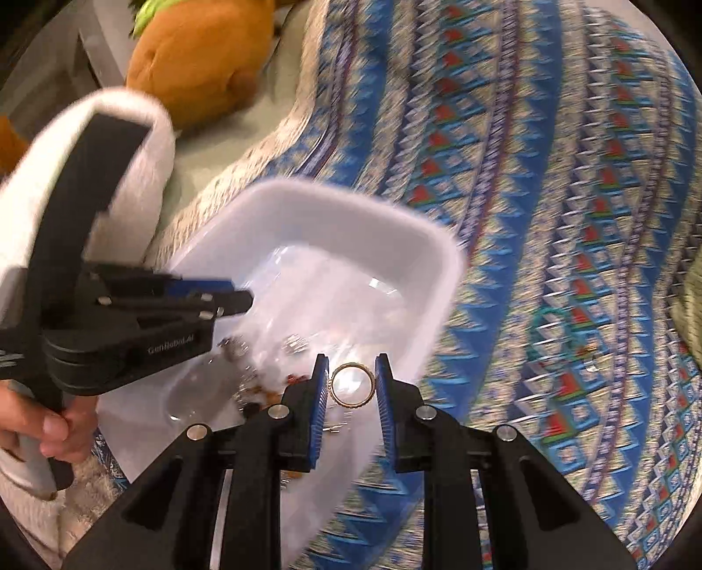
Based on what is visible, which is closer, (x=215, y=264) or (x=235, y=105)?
(x=215, y=264)

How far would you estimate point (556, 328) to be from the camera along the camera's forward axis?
0.591ft

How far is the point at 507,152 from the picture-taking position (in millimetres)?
221

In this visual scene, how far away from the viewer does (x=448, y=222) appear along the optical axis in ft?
0.851

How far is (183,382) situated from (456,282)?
23.7 cm

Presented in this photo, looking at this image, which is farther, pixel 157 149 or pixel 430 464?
pixel 157 149

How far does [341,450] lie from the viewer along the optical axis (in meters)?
0.165

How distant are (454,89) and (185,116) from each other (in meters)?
0.318

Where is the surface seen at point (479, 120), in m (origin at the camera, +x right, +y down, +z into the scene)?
(0.139, -0.184, 0.222)

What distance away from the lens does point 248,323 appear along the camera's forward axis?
22.9 cm

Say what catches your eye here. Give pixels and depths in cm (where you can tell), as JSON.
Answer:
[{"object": "turquoise bead bracelet", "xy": [549, 325]}, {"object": "small gold ring", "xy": [590, 364]}, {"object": "white plastic tub", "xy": [351, 197], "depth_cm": 20.8}, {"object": "orange plush toy", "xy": [198, 53]}]

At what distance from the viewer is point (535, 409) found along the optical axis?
152mm

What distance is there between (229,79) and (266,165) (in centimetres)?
12.8

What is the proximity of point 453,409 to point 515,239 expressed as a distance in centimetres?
17.9

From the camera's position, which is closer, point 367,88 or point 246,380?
point 246,380

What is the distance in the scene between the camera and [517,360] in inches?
6.97

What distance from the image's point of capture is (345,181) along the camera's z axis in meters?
0.303

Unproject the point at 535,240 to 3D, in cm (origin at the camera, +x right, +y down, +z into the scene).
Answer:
(19.2, -5.4, 22.7)
